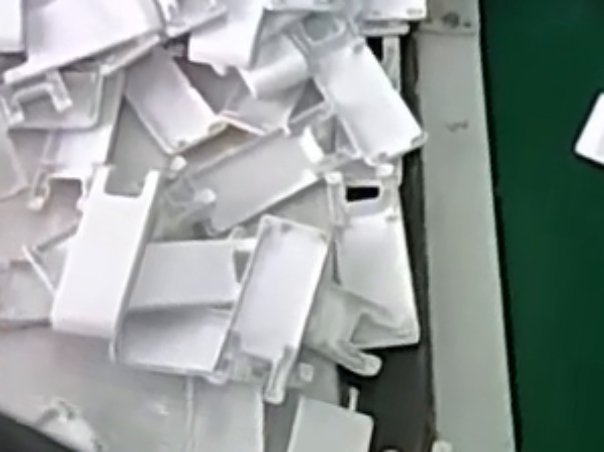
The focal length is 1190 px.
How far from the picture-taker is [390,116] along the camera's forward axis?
70.5cm

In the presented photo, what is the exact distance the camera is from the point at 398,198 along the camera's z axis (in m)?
0.687

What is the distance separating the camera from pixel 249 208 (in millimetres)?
679

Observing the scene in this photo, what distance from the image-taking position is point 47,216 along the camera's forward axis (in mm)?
660

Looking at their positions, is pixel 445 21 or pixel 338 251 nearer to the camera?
pixel 338 251

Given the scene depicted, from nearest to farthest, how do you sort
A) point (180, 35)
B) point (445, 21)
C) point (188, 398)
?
point (188, 398) → point (180, 35) → point (445, 21)

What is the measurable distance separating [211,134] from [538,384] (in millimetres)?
297

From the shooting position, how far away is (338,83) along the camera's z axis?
711 mm

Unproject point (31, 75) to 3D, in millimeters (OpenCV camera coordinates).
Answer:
(-157, -87, 681)

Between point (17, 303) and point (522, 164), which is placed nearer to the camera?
point (17, 303)

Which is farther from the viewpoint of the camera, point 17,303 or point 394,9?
point 394,9

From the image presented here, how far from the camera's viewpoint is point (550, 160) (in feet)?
2.696

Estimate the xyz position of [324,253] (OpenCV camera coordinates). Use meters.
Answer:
(0.011, 0.014, 0.647)

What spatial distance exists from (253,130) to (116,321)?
0.152 metres

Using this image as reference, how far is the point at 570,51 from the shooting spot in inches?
31.89

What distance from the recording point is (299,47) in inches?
28.05

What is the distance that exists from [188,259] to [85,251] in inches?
2.19

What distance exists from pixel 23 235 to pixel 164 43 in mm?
149

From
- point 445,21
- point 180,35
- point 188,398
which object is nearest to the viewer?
point 188,398

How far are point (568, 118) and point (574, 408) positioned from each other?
19.2 centimetres

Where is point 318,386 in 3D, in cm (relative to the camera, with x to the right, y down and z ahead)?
(0.7, 8.3, 63.7)

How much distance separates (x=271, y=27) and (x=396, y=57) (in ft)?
0.278

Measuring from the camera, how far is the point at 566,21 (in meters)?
0.810
